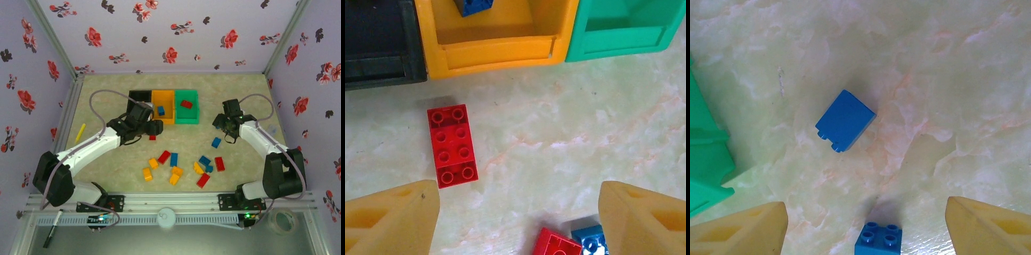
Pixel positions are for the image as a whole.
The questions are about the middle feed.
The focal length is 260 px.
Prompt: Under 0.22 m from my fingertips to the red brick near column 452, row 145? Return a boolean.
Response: true

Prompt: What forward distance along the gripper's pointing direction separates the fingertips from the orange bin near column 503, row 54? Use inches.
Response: 5.4

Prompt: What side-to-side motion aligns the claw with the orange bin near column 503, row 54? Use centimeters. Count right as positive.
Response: -1.4

